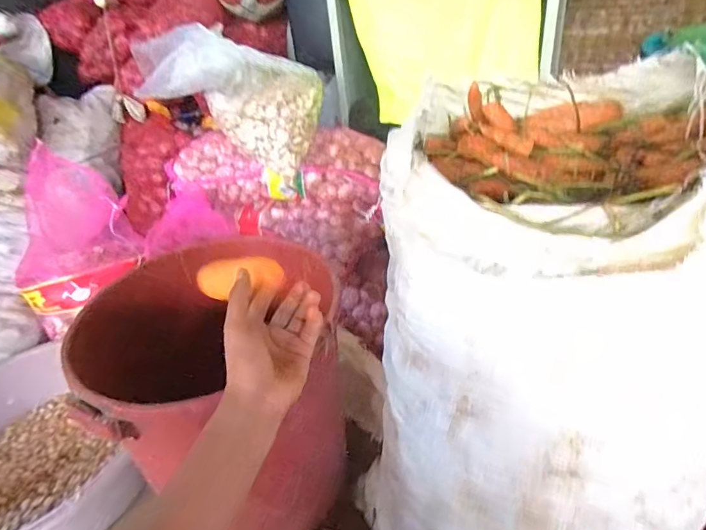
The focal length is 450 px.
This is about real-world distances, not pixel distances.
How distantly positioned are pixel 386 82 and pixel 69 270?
1052mm

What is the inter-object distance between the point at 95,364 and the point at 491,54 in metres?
1.114

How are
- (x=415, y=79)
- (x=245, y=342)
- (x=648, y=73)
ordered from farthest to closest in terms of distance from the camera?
(x=415, y=79), (x=648, y=73), (x=245, y=342)

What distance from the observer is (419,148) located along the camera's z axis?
580 millimetres

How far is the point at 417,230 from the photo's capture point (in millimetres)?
557

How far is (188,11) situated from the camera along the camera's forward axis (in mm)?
1387

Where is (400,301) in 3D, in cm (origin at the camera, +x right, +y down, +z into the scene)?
(6.5, 5.0, 61.7)

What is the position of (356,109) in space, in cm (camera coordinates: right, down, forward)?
(1.2, -49.0, 140.2)

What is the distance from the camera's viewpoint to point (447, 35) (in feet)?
3.786

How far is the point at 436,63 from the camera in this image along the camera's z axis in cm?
120.4

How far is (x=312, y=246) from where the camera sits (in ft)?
3.956

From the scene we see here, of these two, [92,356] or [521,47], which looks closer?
[92,356]

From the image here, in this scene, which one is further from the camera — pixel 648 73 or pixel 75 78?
pixel 75 78

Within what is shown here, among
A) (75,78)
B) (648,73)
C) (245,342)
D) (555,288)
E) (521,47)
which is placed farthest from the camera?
(75,78)

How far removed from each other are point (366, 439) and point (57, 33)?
5.575ft

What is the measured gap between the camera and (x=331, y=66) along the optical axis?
4.727ft

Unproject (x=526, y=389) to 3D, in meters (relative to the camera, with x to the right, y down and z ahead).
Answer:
(0.197, 0.140, 0.507)

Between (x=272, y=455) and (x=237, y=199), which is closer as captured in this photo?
(x=272, y=455)

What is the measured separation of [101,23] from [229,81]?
0.716 m

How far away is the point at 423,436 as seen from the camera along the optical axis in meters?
0.602

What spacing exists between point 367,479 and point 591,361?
669 millimetres

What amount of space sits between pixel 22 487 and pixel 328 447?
72.1 centimetres

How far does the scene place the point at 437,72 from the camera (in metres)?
1.214
